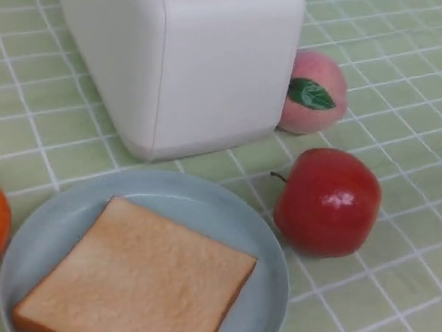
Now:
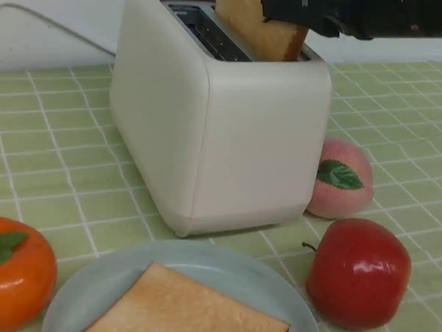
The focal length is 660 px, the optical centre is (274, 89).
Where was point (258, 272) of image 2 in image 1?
[225, 200]
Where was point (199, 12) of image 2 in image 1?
out of view
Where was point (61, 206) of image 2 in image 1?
[15, 129]
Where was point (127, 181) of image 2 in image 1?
[86, 96]
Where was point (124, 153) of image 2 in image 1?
[81, 61]
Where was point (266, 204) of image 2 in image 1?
[233, 128]
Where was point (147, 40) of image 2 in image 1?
out of view
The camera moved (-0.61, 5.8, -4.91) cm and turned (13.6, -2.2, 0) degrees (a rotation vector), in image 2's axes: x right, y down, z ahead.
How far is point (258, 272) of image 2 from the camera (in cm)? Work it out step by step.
Same point in image 1: (225, 200)
Lens distortion: small
Corrected for the turn = (225, 200) rotated by (-13.6, 2.2, 0) degrees = (248, 371)
Shift in y = 371 − 272 = 99 px
Pixels from centre = 371 − 89 = 282 px
Depth = (focal length × move down − pixels from centre × move ahead) ÷ shift = (660 × 5.8 − 282 × (-4.91)) ÷ 99 = (3828 − (-1384.62)) ÷ 99 = 5212.62 ÷ 99 = 52.7 cm
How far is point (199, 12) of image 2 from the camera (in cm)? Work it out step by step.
Same point in image 1: out of view, so can't triangulate
Depth ≈ 62.1 cm
